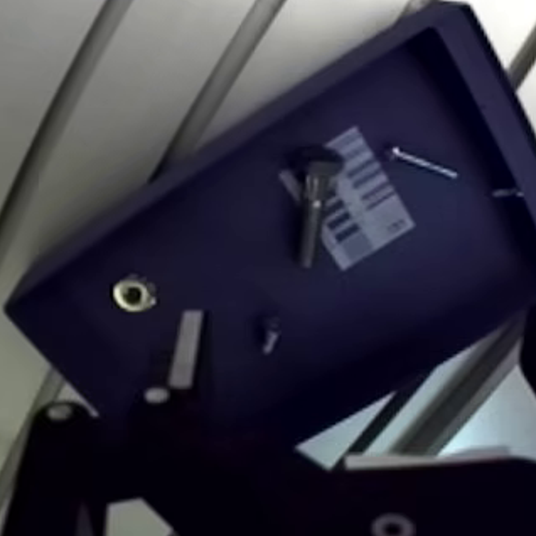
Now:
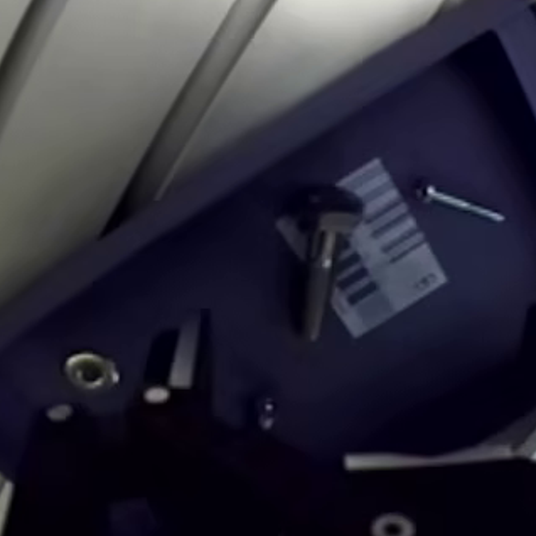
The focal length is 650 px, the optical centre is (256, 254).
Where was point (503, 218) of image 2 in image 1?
[457, 175]
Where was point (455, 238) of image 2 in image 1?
[420, 191]
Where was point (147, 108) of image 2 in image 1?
[184, 88]
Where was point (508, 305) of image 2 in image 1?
[466, 249]
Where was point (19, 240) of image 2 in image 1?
[84, 186]
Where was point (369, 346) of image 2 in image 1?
[354, 279]
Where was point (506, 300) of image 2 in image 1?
[465, 244]
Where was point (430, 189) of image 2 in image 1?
[395, 149]
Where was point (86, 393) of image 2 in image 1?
[129, 314]
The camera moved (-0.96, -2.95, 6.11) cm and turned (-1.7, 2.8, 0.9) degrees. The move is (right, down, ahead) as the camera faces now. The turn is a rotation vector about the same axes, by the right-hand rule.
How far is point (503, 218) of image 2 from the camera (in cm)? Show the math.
Match in image 1: (457, 175)
Lens distortion: too large to triangulate
Depth ≈ 19.6 cm
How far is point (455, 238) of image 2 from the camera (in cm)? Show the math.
Match in image 1: (420, 191)
Lens distortion: too large to triangulate
Depth ≈ 19.8 cm
